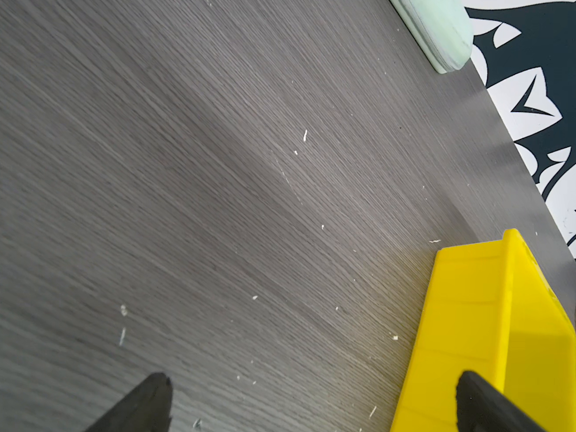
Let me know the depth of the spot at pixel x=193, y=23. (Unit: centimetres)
19.2 centimetres, roughly.
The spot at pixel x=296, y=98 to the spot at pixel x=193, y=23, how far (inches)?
I get 3.2 inches.
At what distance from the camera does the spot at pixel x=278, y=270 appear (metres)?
Depth: 0.193 metres.
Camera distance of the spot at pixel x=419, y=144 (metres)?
About 0.328 metres.
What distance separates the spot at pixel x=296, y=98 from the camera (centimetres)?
The camera is 23.2 centimetres from the spot at pixel x=296, y=98.
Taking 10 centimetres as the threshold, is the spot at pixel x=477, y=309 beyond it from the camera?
yes
